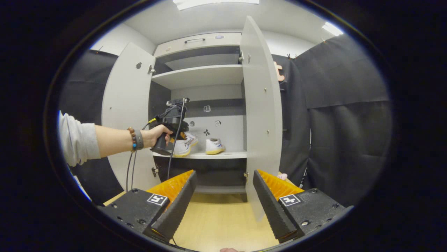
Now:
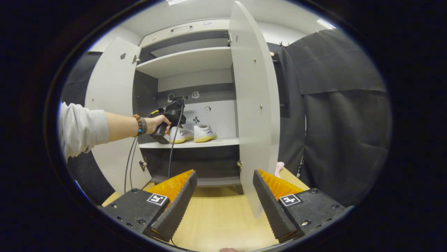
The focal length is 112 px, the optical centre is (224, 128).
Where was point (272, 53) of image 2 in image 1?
[280, 66]
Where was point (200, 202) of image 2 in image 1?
[205, 208]
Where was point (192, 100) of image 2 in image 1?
[203, 114]
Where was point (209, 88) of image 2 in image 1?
[220, 102]
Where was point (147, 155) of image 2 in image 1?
[159, 163]
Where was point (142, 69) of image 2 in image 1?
[157, 80]
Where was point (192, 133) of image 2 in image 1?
[203, 145]
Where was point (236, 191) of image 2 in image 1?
[241, 199]
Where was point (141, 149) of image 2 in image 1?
[154, 157]
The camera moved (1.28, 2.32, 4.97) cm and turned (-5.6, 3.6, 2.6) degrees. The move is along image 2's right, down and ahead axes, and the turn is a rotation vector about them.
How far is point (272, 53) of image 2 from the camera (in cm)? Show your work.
Match in image 1: (280, 66)
Lens distortion: too large to triangulate
Estimated depth ≈ 86.6 cm
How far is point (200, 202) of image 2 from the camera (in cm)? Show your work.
Match in image 1: (205, 208)
Lens distortion: too large to triangulate
Estimated depth ≈ 41.3 cm
